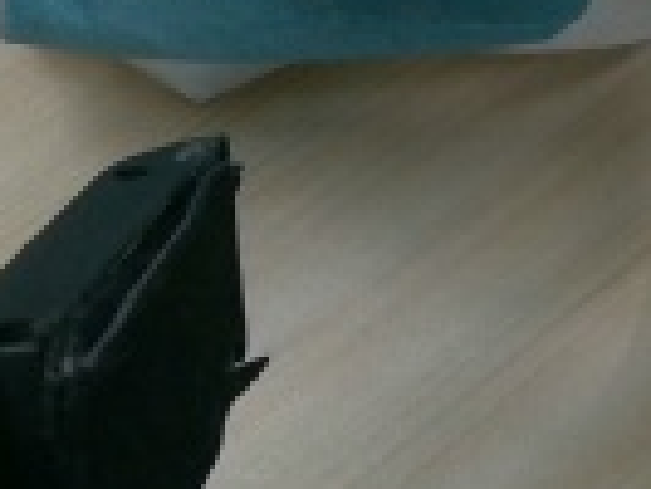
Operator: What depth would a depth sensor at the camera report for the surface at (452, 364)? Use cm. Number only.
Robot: 18
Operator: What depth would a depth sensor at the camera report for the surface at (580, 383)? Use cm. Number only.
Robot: 18
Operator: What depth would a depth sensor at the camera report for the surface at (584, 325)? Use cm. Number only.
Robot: 18
